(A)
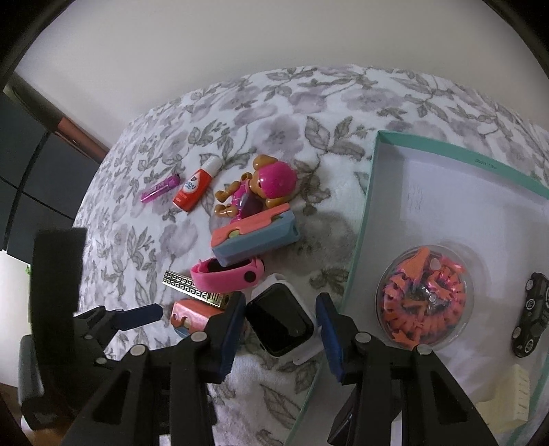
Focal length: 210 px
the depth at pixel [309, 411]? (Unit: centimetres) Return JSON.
{"value_cm": 12.6}
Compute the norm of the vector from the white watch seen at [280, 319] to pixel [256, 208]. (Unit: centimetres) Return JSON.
{"value_cm": 11.2}
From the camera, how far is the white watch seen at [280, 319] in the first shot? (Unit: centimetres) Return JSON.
{"value_cm": 10.9}
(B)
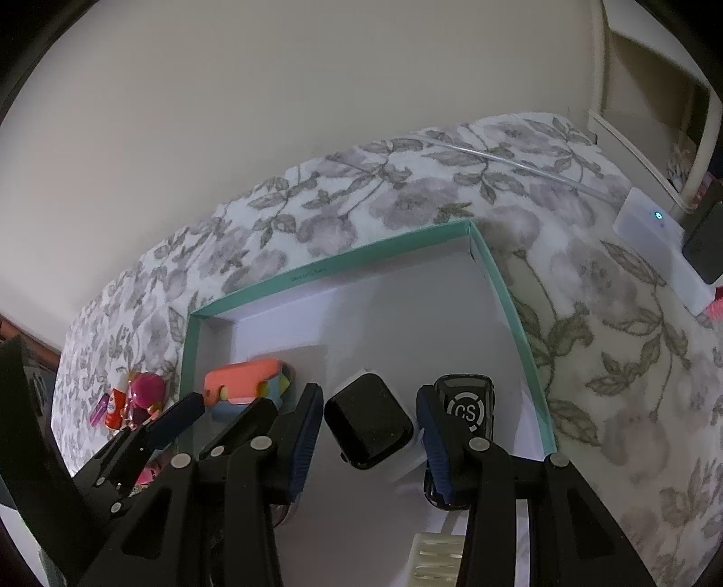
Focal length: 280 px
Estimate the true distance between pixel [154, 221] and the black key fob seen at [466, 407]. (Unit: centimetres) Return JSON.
{"value_cm": 50.6}
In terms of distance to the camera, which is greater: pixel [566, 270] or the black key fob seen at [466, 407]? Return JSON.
{"value": "pixel [566, 270]"}
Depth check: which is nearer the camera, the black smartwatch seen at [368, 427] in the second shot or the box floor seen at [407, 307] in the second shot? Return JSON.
{"value": "black smartwatch"}
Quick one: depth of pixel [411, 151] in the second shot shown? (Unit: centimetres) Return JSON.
{"value_cm": 25.5}
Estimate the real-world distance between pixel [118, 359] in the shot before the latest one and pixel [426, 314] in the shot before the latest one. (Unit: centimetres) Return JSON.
{"value_cm": 37.3}
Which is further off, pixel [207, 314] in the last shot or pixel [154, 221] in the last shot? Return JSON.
{"value": "pixel [154, 221] in the last shot"}
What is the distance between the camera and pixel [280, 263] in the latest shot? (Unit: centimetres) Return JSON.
{"value_cm": 23.7}
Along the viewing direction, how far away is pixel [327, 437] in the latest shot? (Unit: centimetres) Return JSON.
{"value_cm": 15.9}
